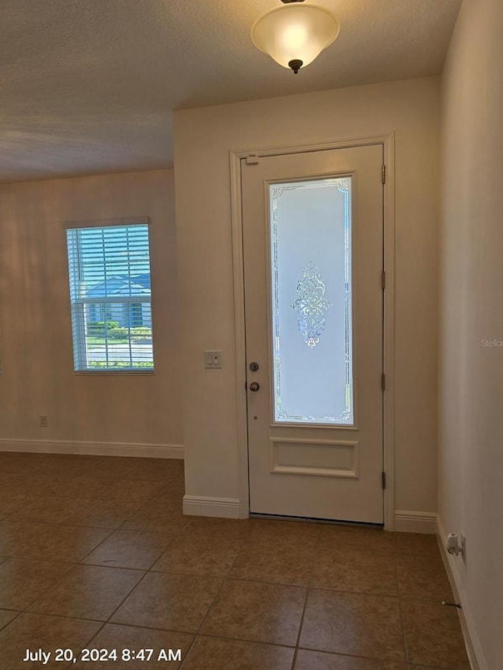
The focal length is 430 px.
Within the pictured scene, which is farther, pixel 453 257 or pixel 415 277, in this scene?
pixel 415 277

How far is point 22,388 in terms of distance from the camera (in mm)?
4425

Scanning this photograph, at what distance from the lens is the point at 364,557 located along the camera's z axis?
7.75 ft

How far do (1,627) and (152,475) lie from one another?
1811 mm

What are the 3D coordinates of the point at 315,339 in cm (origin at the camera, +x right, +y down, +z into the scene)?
(40, 3, 267)

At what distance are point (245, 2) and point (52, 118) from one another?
1.65 meters

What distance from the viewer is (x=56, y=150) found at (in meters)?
3.42

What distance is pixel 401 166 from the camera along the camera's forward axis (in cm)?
248

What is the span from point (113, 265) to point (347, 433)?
107 inches

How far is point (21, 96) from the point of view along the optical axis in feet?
8.43

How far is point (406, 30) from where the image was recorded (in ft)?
6.61

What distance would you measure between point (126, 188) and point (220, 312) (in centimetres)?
198

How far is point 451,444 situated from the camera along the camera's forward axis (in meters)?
2.08

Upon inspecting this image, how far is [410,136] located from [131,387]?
314 cm

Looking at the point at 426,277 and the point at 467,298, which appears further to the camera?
the point at 426,277

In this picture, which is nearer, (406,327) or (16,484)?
(406,327)

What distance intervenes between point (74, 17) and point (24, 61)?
49cm

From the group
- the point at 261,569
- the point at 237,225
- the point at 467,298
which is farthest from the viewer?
the point at 237,225

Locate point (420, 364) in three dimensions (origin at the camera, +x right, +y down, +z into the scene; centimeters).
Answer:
(99, 18, 252)

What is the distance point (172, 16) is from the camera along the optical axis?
189cm

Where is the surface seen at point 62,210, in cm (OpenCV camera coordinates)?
(-182, -119, 420)

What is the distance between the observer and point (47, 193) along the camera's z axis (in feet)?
13.9

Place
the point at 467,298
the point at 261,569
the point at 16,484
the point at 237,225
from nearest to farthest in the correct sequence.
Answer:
the point at 467,298 → the point at 261,569 → the point at 237,225 → the point at 16,484
